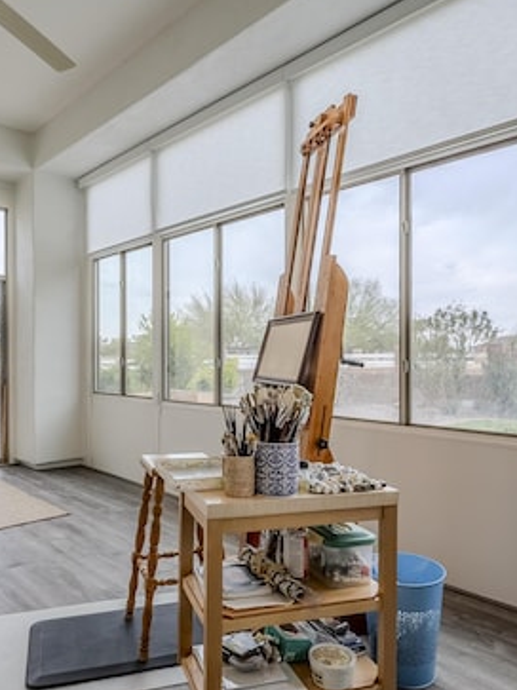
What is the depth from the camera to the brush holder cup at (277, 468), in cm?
179.4
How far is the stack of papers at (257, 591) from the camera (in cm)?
189.3
